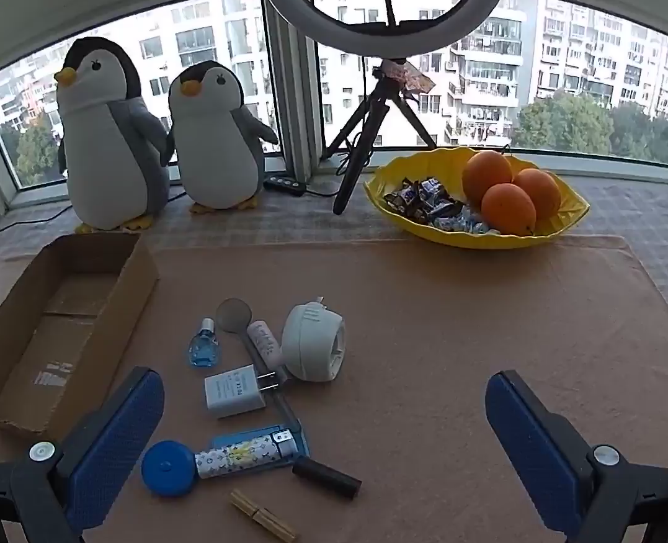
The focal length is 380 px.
the surface at [59, 399]–the surface at [371, 311] distance: 31 centimetres
distance the surface at [0, 224] to the surface at [609, 21]: 125 centimetres
deeper of the surface at [59, 399] and the surface at [436, 141]: the surface at [436, 141]
3D distance between the surface at [436, 141] and the surface at [362, 84]: 16 centimetres
sensor-to-surface at [191, 402] distance: 32 centimetres
the surface at [371, 311] depth from viewpoint: 39 centimetres
estimated depth of the surface at [0, 224]: 58 centimetres
